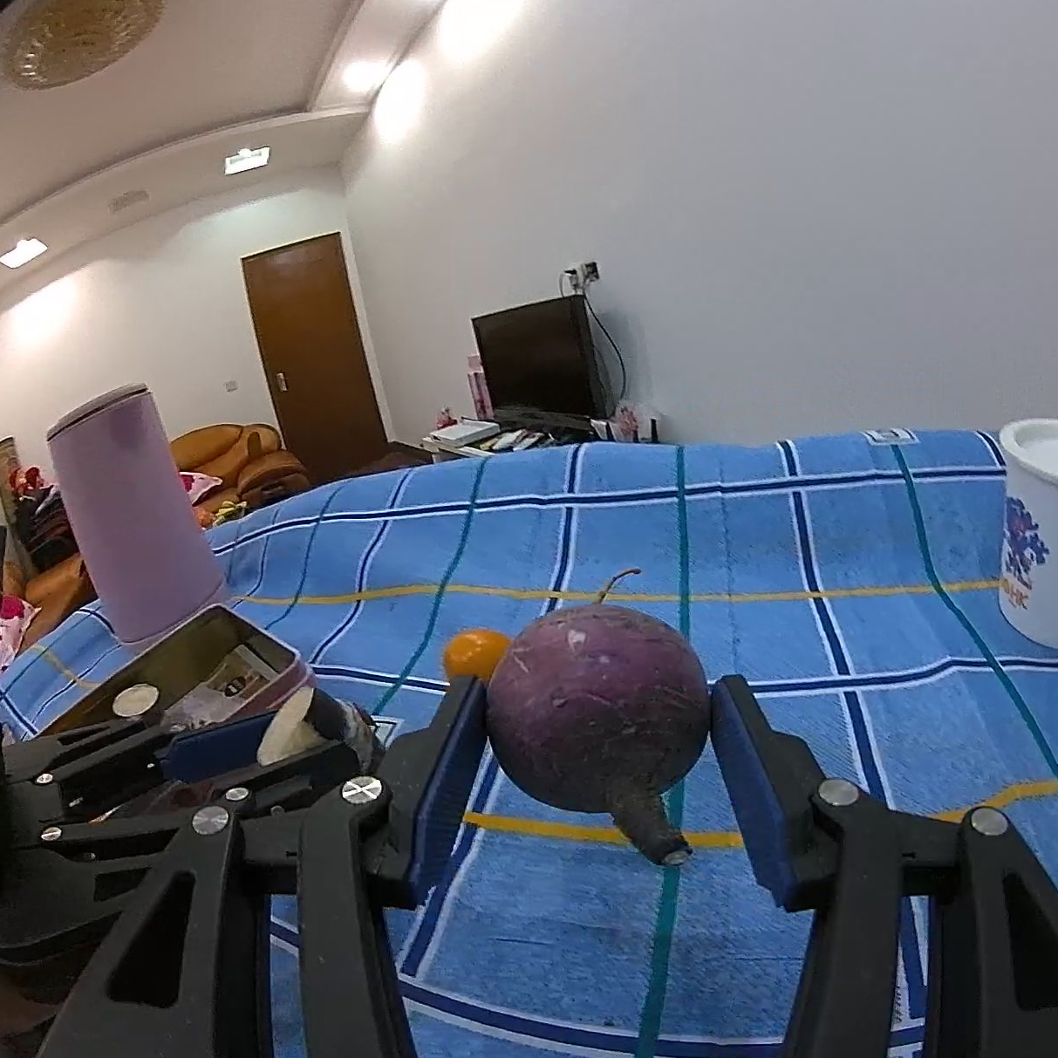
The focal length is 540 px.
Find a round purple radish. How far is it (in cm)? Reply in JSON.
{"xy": [599, 716], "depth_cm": 10.0}
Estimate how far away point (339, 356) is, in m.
3.883
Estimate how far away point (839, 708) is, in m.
0.205
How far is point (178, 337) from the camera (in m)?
2.992
